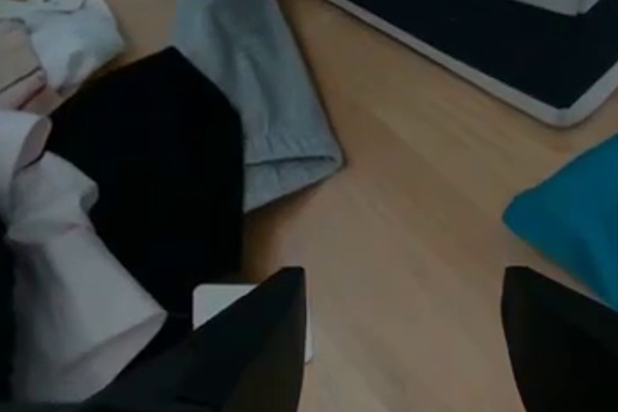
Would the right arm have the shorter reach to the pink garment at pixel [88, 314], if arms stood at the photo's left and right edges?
no
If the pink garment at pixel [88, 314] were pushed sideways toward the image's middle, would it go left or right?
right
